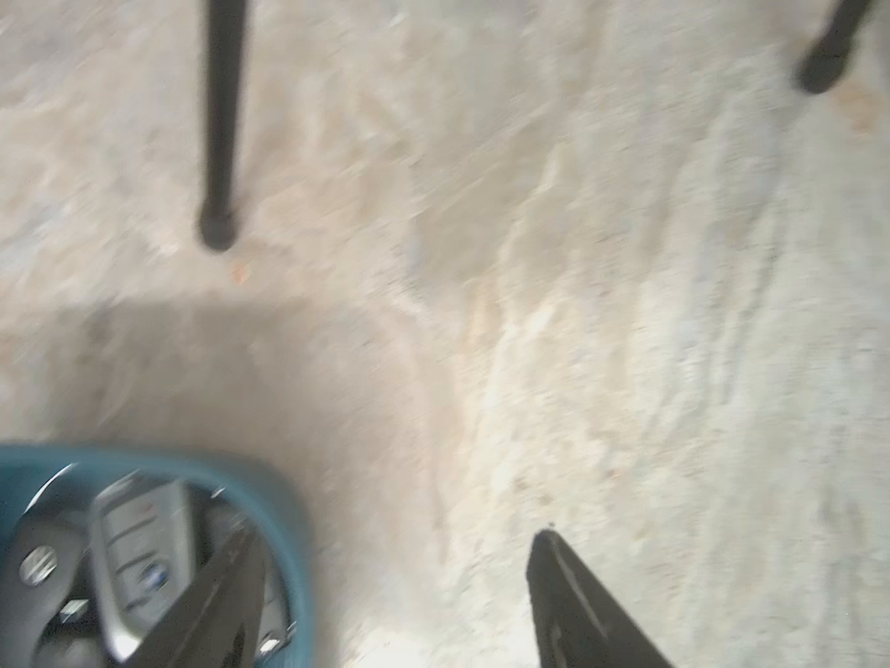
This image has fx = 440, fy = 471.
Please say if the music stand seen at (217, 85) is on the left or right of the tool.
Answer:
left
Before grasping, in my camera's picture, do I need to go up or down to point straight at the music stand seen at (217, 85)?
Answer:
up
Tell me whether the jaws would still fall short of the music stand seen at (217, 85) once pushed 200 millimetres along their axis. (Y/N)
Answer:
N
